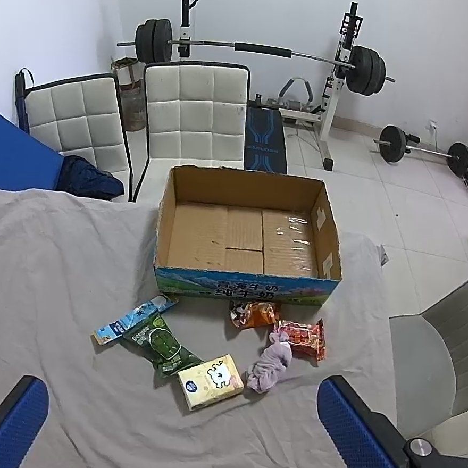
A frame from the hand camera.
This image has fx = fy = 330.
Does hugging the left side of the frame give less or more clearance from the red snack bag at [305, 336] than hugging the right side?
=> more
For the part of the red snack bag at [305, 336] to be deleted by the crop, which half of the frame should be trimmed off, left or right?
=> right
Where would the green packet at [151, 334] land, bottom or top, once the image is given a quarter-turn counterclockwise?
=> bottom
